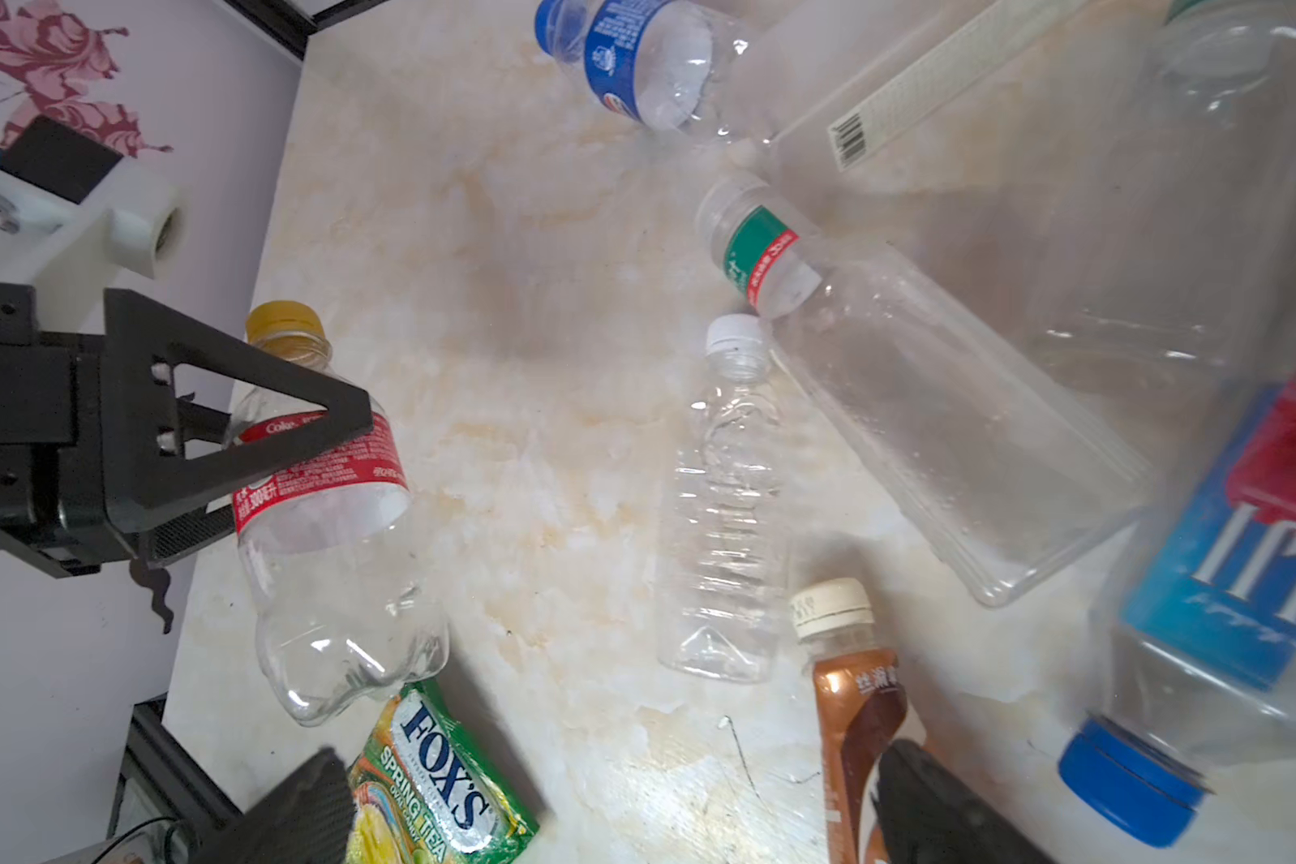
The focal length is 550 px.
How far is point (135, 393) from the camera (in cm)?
15.9
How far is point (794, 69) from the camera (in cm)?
23.7
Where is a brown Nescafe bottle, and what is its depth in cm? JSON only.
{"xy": [864, 707], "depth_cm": 20.4}
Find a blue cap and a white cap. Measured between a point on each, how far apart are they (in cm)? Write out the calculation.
Blue cap: pixel (1134, 785), depth ≈ 16.3 cm
White cap: pixel (831, 606), depth ≈ 22.1 cm
Gap across the image ≈ 7.6 cm
Depth gap = 22.1 - 16.3 = 5.8 cm
Distance = sqrt(gap across the image^2 + depth gap^2) = sqrt(7.6^2 + 5.8^2) = 9.6 cm
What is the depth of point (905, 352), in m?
0.193
